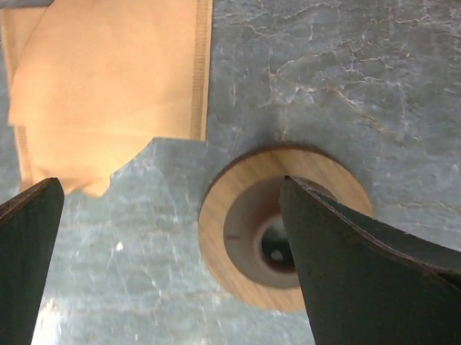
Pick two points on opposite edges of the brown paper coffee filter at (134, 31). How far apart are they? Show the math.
Actual span: about 9.9 cm
Edges: (35, 26), (209, 35)
Span in the image = sqrt((209 - 35)^2 + (35 - 26)^2) = 174 px
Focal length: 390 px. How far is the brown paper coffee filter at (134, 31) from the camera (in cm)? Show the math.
Depth = focal length * actual span / span in the image = 390 * 9.9 / 174 = 22.2 cm
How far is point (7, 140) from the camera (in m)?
0.241
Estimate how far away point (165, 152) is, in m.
0.233
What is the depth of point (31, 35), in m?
0.225
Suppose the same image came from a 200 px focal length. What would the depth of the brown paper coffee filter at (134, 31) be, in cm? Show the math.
Depth = focal length * actual span / span in the image = 200 * 9.9 / 174 = 11.4 cm
